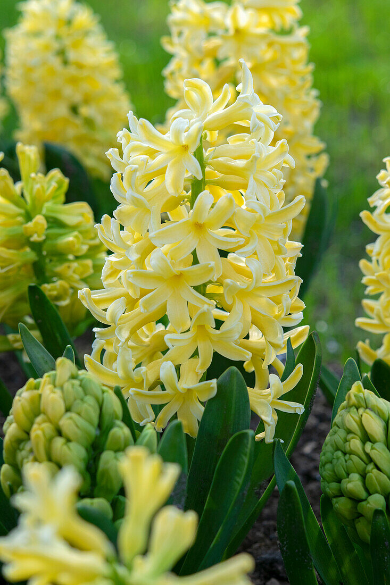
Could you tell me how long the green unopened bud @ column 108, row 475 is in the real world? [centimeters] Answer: 1.7 cm end to end.
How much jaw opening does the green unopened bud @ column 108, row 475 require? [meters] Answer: Approximately 0.009 m.
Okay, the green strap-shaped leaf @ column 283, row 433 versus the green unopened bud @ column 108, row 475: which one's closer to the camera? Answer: Pretty sure it's the green unopened bud.
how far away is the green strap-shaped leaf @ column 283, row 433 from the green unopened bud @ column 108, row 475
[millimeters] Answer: Looks like 101 mm.
